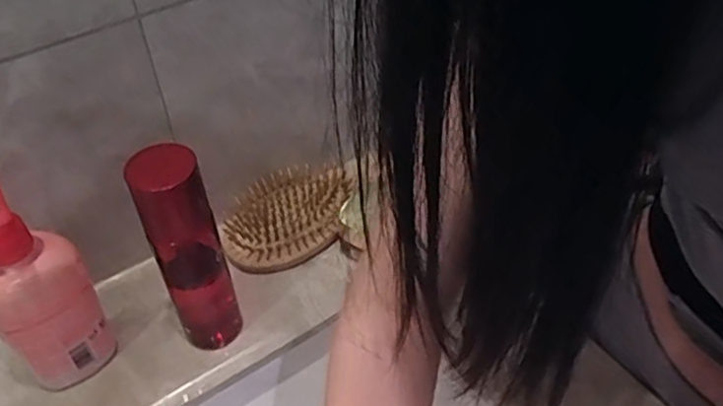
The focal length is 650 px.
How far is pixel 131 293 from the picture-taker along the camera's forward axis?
0.55 metres

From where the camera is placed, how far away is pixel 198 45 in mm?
479

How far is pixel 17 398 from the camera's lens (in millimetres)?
487

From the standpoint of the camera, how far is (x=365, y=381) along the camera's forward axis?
36.8 centimetres

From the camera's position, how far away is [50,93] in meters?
0.44

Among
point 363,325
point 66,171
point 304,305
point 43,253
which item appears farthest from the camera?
point 304,305

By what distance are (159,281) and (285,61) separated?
8.53 inches

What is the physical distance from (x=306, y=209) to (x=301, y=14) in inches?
6.55

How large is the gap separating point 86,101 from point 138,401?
0.731 feet

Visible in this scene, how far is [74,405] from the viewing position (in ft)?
1.57

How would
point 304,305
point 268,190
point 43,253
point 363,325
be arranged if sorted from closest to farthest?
1. point 363,325
2. point 43,253
3. point 304,305
4. point 268,190

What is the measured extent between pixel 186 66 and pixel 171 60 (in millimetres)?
14

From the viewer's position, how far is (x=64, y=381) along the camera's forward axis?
1.593 ft

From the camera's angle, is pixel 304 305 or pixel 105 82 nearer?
pixel 105 82

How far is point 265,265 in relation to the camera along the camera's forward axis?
1.827 feet

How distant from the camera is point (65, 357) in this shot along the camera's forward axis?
46.4 centimetres

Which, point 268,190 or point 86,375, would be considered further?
point 268,190

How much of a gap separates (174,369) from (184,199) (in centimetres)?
15.0

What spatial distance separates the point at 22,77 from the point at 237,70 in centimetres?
15.1

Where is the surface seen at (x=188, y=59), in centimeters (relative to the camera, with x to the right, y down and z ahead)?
(-12.8, -10.6, 48.0)

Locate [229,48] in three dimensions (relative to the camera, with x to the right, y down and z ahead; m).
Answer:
(-0.100, -0.117, 0.491)

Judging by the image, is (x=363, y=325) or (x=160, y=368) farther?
(x=160, y=368)

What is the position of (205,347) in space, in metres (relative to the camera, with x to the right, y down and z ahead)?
(-0.122, 0.113, 0.510)
